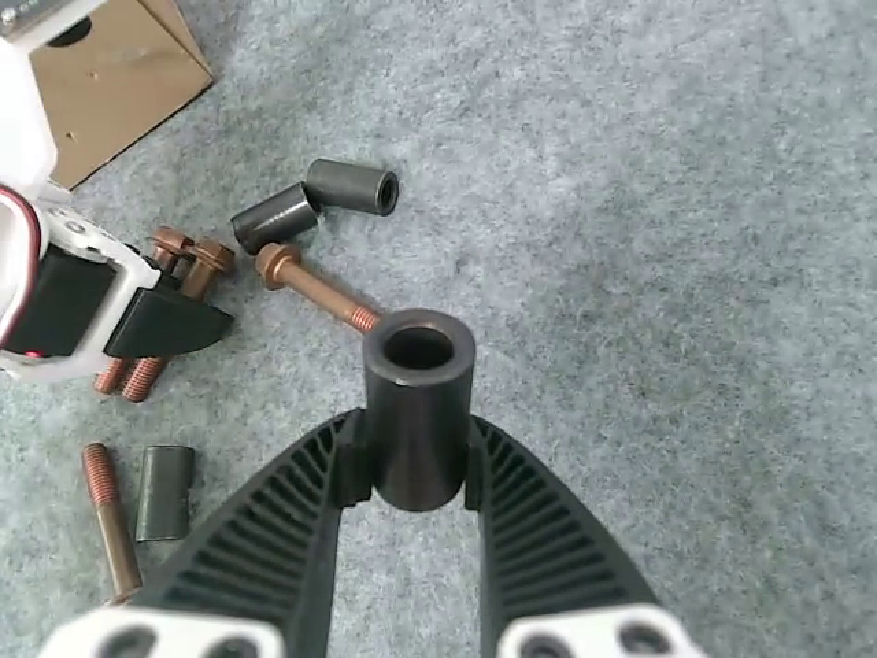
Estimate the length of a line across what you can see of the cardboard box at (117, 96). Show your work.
True span ≈ 5.2 cm
Opposite edges: (80, 42), (143, 133)
Apparent span = √((143 − 80)² + (133 − 42)²) = 111 px
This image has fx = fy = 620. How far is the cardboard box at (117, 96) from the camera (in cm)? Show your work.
Depth = focal length × true span / apparent span = 620 × 5.2 / 111 = 29.0 cm
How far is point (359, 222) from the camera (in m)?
0.257
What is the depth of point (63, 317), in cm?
19.3
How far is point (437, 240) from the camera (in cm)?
24.5
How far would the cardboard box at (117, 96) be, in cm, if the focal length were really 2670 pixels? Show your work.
Depth = focal length × true span / apparent span = 2670 × 5.2 / 111 = 125.1 cm
